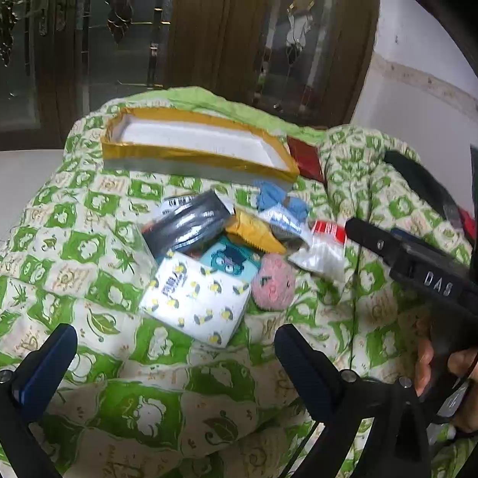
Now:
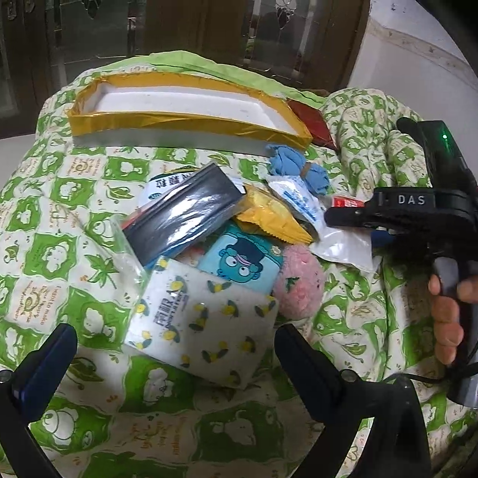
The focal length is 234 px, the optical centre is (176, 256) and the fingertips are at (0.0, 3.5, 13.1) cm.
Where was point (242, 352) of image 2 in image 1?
[223, 319]
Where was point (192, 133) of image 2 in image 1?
[199, 166]
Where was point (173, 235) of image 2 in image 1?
[178, 238]
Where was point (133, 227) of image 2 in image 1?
[149, 231]
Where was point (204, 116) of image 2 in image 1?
[209, 153]
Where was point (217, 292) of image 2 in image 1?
[206, 275]
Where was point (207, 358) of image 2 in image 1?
[197, 320]
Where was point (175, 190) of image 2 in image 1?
[182, 208]
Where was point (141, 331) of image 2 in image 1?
[152, 299]
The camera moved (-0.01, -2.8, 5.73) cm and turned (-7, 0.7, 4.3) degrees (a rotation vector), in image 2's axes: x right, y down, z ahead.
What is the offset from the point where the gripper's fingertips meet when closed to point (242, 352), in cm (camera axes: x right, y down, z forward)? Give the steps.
In image 1: (223, 319)
Lens distortion: too large to triangulate
Estimated depth ≈ 11.3 cm
Right of the camera ≈ 3.5 cm
Down from the camera ≈ 5.1 cm
Offset = (right, down, depth) − fingertips = (3.5, 5.1, 11.3) − (0.0, 3.5, 13.1) = (3.5, 1.6, -1.8) cm
Between the fingers? maybe
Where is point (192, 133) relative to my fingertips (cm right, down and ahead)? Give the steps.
In image 1: (199, 166)
Lens distortion: too large to triangulate
Estimated depth ≈ 22.9 cm
Right of the camera ≈ 1.7 cm
Down from the camera ≈ -13.3 cm
Offset = (right, down, depth) − fingertips = (1.7, -13.3, 22.9) − (0.0, 3.5, 13.1) = (1.7, -16.8, 9.8) cm
Between the fingers? no
